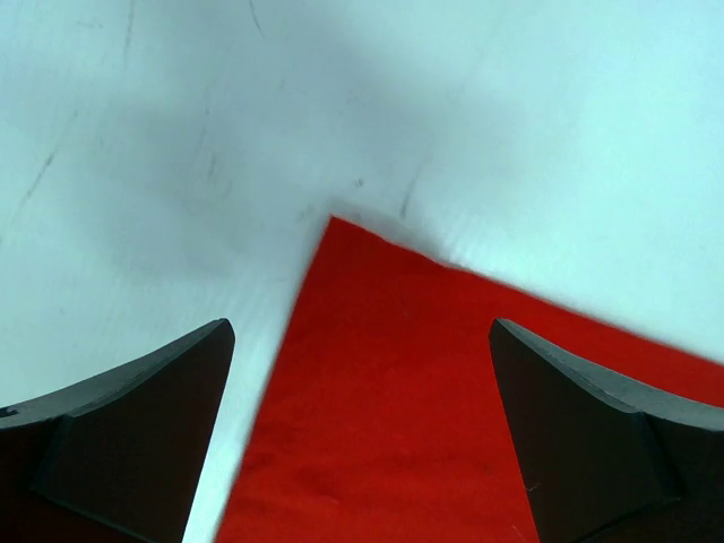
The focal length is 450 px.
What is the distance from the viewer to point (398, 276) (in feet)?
0.582

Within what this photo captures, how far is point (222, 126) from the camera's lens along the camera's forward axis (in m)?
0.153

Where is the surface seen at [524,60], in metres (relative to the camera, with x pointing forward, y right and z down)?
(0.158, 0.057, -0.078)

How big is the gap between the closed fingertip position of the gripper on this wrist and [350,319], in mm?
31

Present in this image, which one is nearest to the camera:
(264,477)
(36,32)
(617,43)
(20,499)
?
(20,499)

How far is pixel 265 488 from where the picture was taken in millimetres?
200

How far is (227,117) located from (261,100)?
13mm

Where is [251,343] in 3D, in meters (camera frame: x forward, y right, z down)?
(0.179, -0.046, 0.026)

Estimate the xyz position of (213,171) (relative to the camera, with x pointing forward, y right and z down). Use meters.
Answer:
(0.157, -0.054, -0.038)

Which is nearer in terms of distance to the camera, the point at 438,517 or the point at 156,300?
the point at 156,300

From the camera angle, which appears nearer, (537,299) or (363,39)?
(363,39)

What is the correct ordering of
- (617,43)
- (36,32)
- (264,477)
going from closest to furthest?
(36,32) → (617,43) → (264,477)

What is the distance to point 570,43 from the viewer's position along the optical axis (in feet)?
0.517

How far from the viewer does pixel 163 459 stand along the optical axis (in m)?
0.099

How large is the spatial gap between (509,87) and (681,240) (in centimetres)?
10.2

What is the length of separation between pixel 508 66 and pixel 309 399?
151 mm

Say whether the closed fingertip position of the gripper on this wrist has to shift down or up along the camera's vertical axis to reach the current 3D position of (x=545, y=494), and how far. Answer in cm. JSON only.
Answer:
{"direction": "down", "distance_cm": 3.5}

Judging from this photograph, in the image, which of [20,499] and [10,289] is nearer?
[20,499]

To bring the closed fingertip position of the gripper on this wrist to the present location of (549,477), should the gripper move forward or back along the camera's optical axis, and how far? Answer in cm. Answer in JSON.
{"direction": "back", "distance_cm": 4.5}

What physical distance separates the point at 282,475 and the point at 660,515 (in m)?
0.164

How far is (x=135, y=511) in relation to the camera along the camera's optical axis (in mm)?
87

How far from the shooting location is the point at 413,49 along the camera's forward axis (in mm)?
152

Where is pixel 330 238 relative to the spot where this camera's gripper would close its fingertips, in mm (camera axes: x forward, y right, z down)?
(20, -11, -33)

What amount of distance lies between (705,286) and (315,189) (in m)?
0.177

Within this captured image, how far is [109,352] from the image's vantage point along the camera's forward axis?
0.174 meters

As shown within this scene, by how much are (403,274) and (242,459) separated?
0.354ft

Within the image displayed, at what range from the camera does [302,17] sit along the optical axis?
0.478ft
